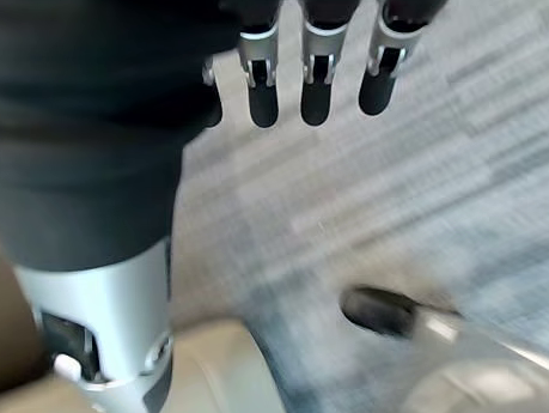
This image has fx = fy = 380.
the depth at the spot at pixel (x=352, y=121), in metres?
Around 0.631 metres.
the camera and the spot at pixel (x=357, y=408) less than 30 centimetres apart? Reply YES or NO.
NO
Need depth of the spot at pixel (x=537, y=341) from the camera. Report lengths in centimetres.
The camera is 54.7 centimetres from the spot at pixel (x=537, y=341).
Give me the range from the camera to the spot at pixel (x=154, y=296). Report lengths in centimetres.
The spot at pixel (x=154, y=296) sits about 7.2 centimetres away.
